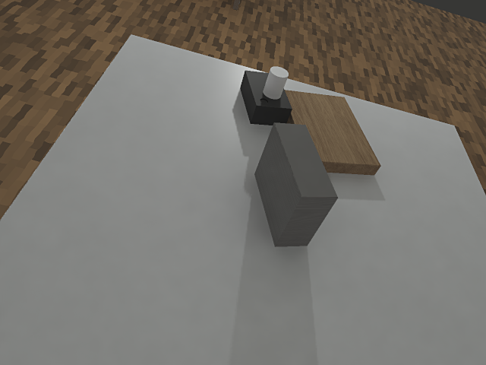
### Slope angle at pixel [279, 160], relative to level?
approximately 90°

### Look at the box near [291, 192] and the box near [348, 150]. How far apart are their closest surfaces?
approximately 5.0 cm

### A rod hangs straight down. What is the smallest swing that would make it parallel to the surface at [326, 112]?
approximately 90°

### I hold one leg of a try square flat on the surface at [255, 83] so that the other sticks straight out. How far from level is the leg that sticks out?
approximately 90°

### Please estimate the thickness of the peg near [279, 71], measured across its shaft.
approximately 4.2 cm

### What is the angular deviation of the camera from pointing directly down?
approximately 45°

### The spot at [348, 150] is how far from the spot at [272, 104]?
approximately 19.2 cm

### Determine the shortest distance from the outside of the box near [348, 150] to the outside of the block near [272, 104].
approximately 0.6 cm

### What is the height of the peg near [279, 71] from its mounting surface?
approximately 5.7 cm

